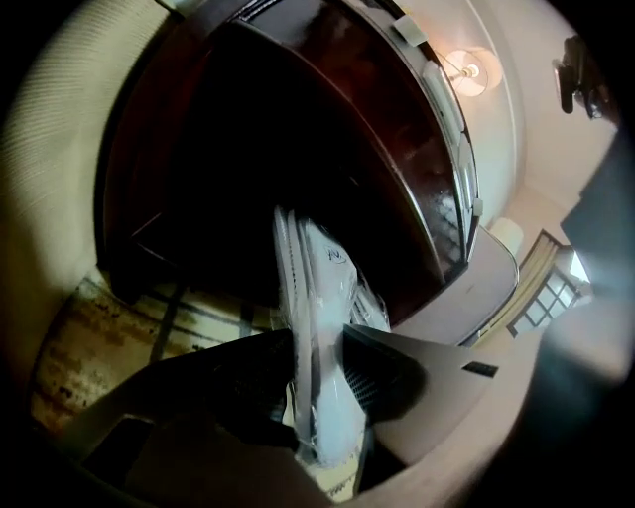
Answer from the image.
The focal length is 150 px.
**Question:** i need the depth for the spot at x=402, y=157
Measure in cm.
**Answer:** 9.9 cm

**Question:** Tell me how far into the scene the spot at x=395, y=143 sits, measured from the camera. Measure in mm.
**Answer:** 92 mm

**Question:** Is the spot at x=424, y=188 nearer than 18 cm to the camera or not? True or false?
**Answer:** true

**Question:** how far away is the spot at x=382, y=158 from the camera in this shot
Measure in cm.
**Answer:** 9.7 cm

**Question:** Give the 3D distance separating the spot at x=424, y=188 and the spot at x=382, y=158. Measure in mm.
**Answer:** 60 mm

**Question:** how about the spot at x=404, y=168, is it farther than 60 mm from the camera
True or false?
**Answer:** true

